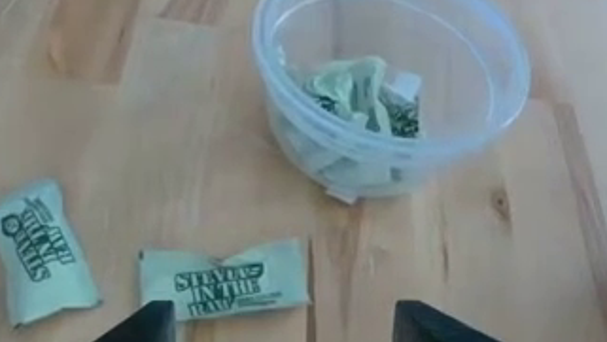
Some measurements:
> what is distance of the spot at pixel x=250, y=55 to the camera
around 299 mm
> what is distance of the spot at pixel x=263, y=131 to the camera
around 272 mm
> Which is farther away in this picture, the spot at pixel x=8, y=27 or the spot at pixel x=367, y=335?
the spot at pixel x=8, y=27
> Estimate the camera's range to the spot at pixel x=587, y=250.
around 269 mm
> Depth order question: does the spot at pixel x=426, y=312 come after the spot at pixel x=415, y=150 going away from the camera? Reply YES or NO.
NO
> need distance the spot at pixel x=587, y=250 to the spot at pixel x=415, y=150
around 106 mm
